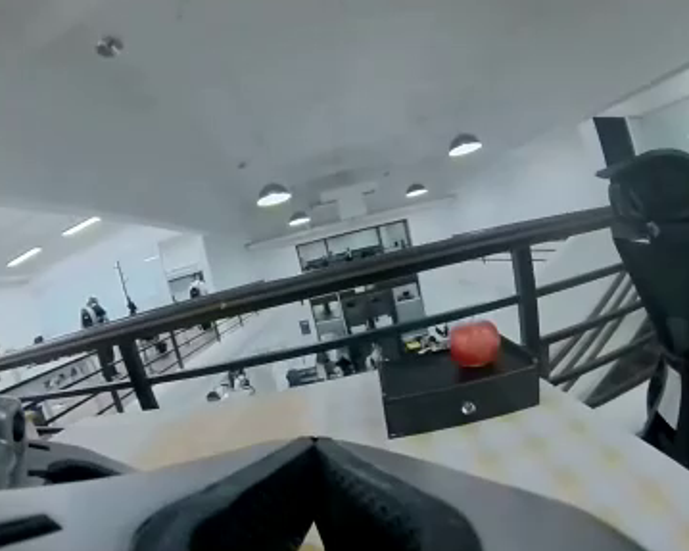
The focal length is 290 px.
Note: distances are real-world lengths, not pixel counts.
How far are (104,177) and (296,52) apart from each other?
2.552m

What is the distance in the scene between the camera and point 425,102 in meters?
4.310

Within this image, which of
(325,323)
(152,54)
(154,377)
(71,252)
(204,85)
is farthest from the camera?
(325,323)

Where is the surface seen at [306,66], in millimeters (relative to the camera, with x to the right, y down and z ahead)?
(-421, -2573, 3139)

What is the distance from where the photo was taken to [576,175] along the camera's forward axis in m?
3.735

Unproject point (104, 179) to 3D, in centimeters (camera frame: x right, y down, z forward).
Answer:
(-254.2, -108.6, 245.8)

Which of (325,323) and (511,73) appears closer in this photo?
(511,73)

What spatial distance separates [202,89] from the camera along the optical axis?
2900 mm

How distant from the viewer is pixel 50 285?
153.44 inches

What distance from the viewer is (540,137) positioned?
14.361ft

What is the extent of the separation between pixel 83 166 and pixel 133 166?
2.392 ft

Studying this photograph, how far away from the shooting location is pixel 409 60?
3.391 meters

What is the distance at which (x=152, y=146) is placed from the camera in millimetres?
3062

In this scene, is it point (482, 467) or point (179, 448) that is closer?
point (482, 467)

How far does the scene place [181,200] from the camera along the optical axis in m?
3.959

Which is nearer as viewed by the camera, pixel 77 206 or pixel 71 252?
pixel 77 206

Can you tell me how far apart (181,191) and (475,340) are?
455.9cm

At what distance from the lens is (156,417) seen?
60.6 cm

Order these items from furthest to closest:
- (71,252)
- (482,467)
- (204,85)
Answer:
1. (71,252)
2. (204,85)
3. (482,467)

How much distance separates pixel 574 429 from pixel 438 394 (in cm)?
19.9

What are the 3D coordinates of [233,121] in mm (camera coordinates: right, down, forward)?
(-1522, -2190, 3666)

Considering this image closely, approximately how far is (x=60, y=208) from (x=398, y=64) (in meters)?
4.264

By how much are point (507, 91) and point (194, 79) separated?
4.419m
